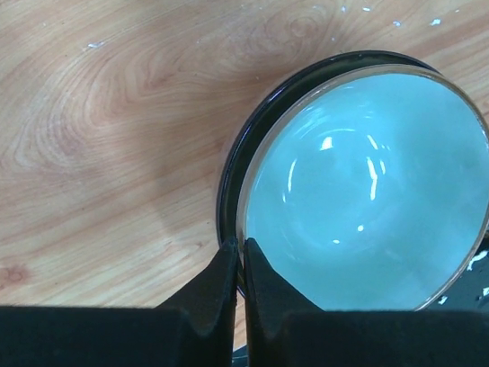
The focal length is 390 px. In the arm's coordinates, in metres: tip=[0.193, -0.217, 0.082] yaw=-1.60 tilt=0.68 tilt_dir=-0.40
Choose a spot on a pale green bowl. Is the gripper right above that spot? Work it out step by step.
Pale green bowl: at (368, 193)
Where the gripper would land: (205, 196)
Error right in the image ≈ 0.080 m
Error up in the image ≈ 0.006 m
Image right, in the arm's axes = (cos(yaw), sin(yaw)) = (cos(-1.60), sin(-1.60)) = (-0.029, -1.000)
Image up, in the arm's axes = (-sin(yaw), cos(yaw)) = (1.000, -0.029)
Move = error right · image right + error up · image up = 0.080 · (-0.029, -1.000) + 0.006 · (1.000, -0.029) = (0.004, -0.080) m
New position = tip + move = (0.193, -0.217) + (0.004, -0.080) = (0.197, -0.297) m
Length of the move = √(0.004² + (-0.080)²) = 0.080 m
Lined up (within 0.02 m)? 0.080 ≥ 0.02, so no
